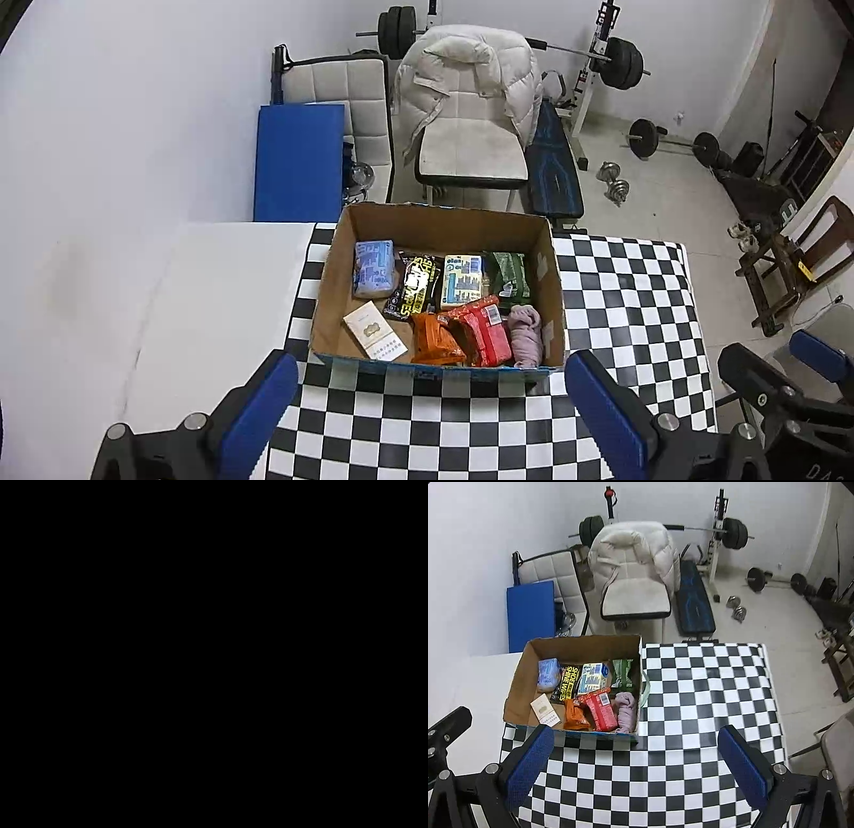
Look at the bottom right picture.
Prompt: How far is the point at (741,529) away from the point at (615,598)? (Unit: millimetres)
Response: 1275

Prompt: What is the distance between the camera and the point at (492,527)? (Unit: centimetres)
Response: 67.4

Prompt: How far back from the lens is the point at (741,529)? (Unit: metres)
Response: 1.297

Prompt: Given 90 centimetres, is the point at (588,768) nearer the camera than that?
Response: yes

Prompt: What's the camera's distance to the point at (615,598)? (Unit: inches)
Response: 49.5

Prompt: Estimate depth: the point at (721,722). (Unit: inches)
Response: 18.5

